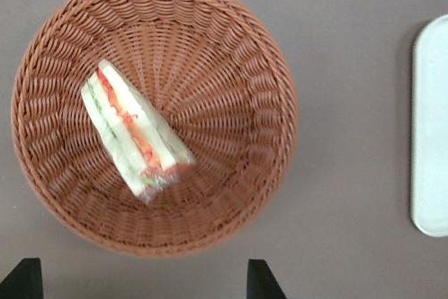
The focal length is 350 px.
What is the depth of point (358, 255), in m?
0.456
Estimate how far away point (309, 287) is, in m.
0.469
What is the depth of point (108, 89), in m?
0.343
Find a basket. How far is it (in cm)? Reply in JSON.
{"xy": [208, 64], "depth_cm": 38.0}
